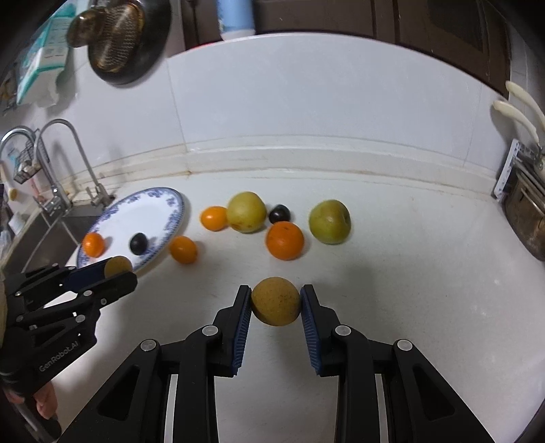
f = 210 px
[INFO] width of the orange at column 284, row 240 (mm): 39
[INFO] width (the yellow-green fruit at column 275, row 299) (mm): 26
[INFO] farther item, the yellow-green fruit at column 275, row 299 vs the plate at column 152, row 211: plate
